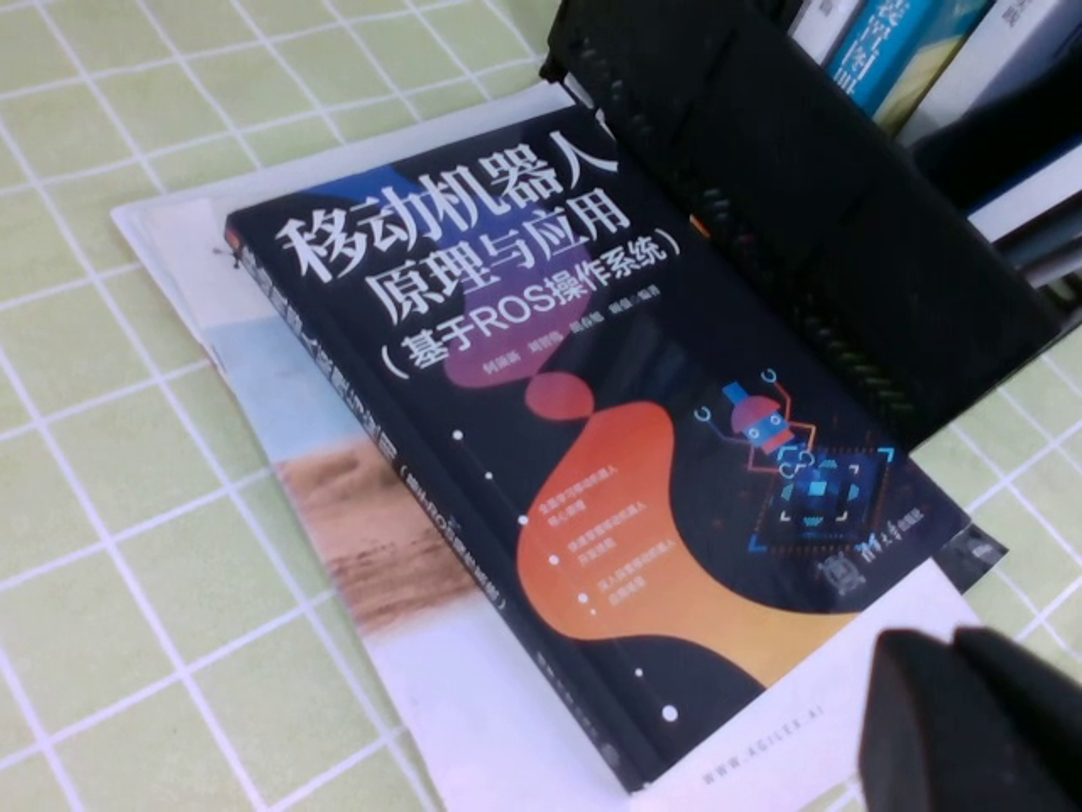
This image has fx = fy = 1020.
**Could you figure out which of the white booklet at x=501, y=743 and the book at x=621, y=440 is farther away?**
The farther one is the book.

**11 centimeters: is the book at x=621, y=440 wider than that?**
yes

